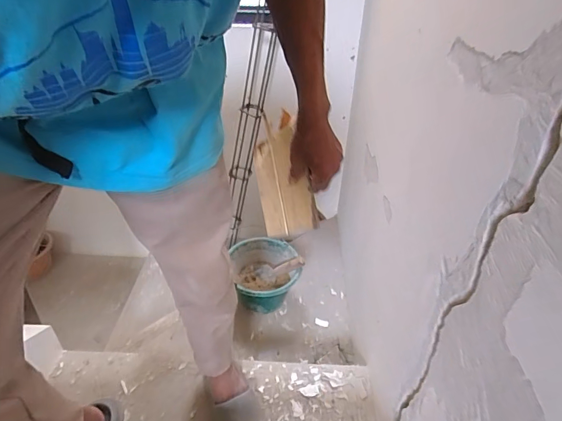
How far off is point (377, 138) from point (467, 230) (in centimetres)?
56.6

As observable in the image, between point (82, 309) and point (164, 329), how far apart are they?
750 millimetres

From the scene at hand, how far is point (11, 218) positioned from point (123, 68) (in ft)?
0.695

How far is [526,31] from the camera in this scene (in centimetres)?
39.7

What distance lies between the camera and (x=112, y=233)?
82.45 inches

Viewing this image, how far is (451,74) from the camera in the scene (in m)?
0.574

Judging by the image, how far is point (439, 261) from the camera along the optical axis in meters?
0.595

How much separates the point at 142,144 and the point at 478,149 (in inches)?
16.24

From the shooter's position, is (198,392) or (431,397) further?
(198,392)

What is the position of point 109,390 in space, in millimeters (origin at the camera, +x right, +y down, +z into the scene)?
(-432, 453, 965)

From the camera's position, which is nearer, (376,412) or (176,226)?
(176,226)

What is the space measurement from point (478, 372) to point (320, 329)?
0.901 m

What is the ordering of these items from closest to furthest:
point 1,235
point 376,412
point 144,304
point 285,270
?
point 1,235, point 376,412, point 285,270, point 144,304

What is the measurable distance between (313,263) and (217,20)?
1.322 metres

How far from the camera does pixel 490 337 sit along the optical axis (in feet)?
1.420

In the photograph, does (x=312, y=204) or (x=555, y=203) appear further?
(x=312, y=204)

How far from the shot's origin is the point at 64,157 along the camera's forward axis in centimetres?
41.9

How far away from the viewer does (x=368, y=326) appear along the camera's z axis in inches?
41.50

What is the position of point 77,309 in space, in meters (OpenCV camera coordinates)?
(-0.965, 0.469, 1.823)

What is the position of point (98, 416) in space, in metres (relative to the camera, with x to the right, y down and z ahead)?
(-0.335, 0.378, 0.704)

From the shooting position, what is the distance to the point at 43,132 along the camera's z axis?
395 mm

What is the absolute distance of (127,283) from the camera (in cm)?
197.7

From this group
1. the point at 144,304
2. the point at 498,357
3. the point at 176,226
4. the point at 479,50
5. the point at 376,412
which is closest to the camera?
the point at 498,357
